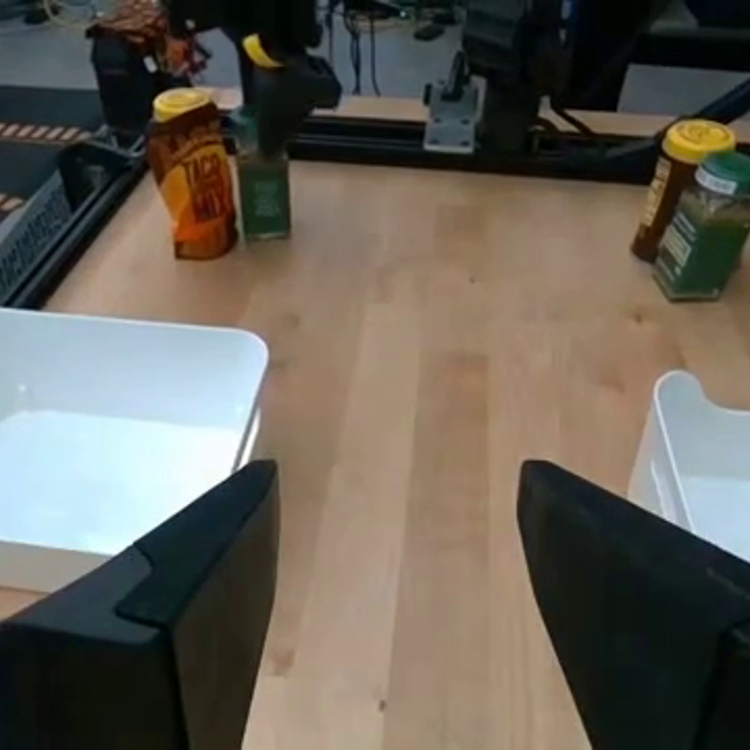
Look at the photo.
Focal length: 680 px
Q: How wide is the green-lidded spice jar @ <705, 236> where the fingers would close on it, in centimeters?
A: 5.1 centimeters
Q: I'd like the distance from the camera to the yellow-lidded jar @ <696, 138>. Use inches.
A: 19.7 inches
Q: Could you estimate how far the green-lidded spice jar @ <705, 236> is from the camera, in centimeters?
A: 48.8 centimeters
